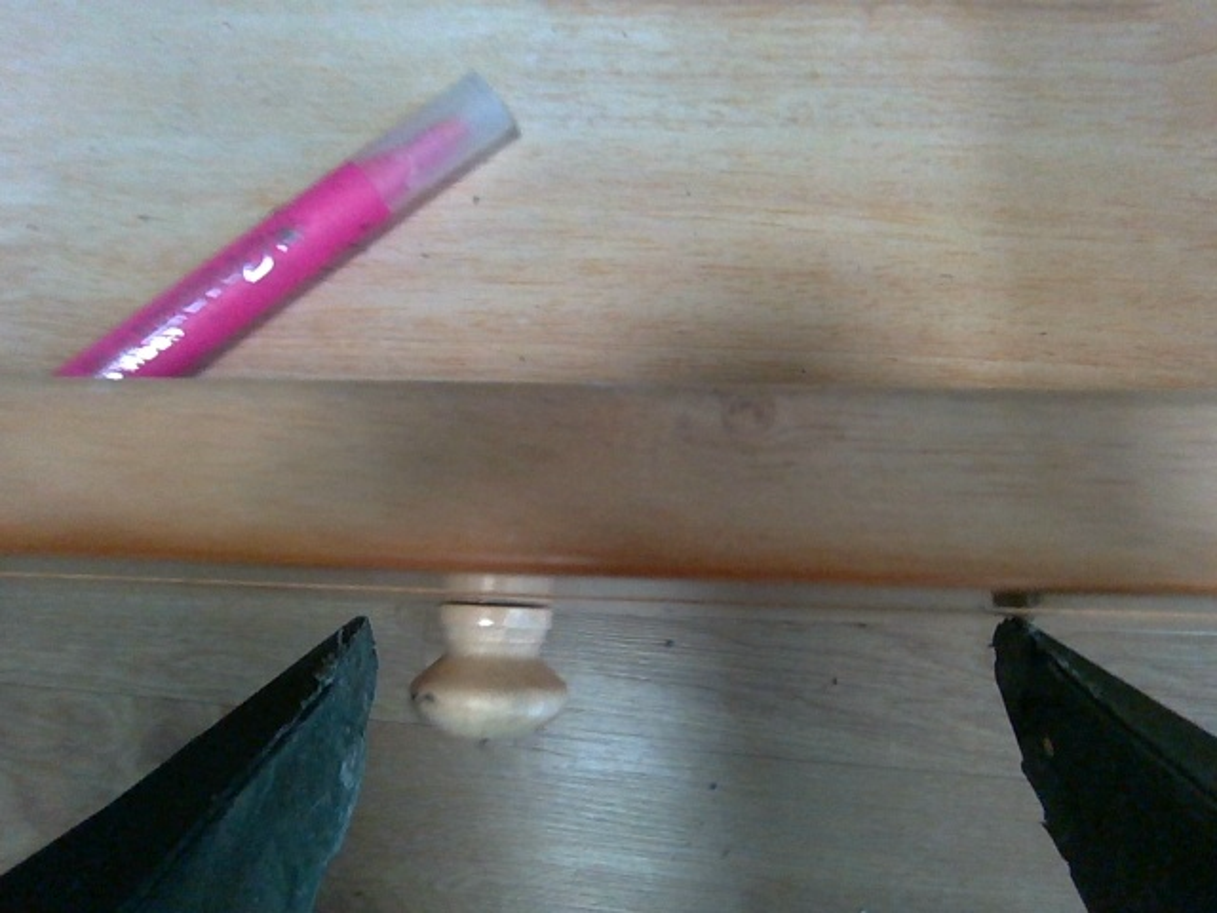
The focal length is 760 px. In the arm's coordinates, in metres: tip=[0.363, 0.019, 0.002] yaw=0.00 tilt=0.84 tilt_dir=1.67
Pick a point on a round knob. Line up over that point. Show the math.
Round knob: pixel (491, 689)
Spot straight below the gripper: (668, 635)
Offset right in the image ~ -0.027 m
Offset up in the image ~ -0.006 m
Image right, in the arm's axes = (cos(yaw), sin(yaw)) = (cos(0.00), sin(0.00)) = (1.000, 0.000)
Image up, in the arm's axes = (-sin(yaw), cos(yaw)) = (0.000, 1.000)
Move = offset right * image right + offset up * image up = -0.027 * (1.000, 0.000) + (-0.006) * (0.000, 1.000) = (-0.027, -0.006) m
Goal = tip + move = (0.363, 0.019) + (-0.027, -0.006) = (0.336, 0.013) m
Distance to move = sqrt((-0.027)**2 + (-0.006)**2) = 0.028 m
Lined up before moving (within 0.02 m)? 0.028 >= 0.02, so no
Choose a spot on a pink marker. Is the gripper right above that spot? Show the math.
Pink marker: pixel (166, 341)
Spot straight below the gripper: (668, 635)
Offset right in the image ~ -0.107 m
Offset up in the image ~ 0.065 m
Image right, in the arm's axes = (cos(yaw), sin(yaw)) = (cos(0.00), sin(0.00)) = (1.000, 0.000)
Image up, in the arm's axes = (-sin(yaw), cos(yaw)) = (0.000, 1.000)
Move = offset right * image right + offset up * image up = -0.107 * (1.000, 0.000) + 0.065 * (0.000, 1.000) = (-0.107, 0.065) m
Goal = tip + move = (0.363, 0.019) + (-0.107, 0.065) = (0.256, 0.084) m
Distance to move = sqrt((-0.107)**2 + 0.065**2) = 0.125 m
Lined up (within 0.02 m)? 0.125 >= 0.02, so no
